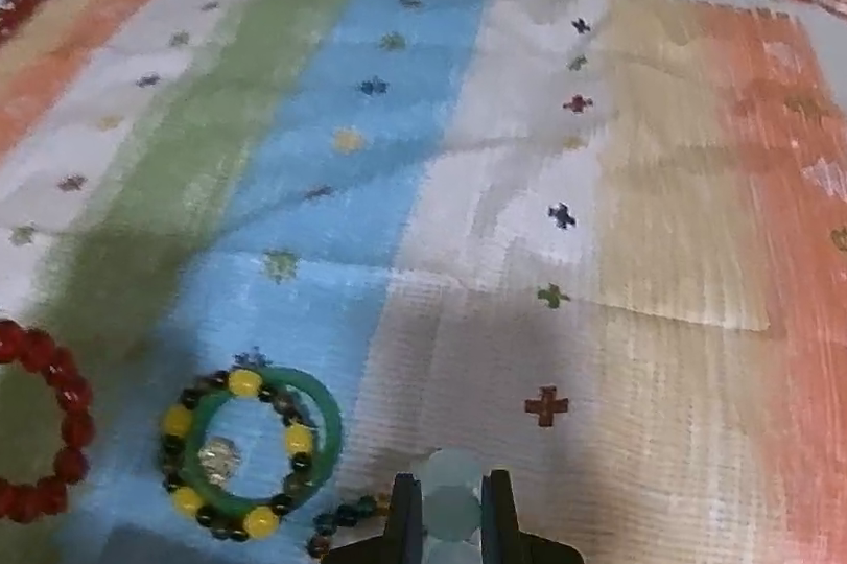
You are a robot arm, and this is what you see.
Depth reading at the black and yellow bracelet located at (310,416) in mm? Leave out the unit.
281
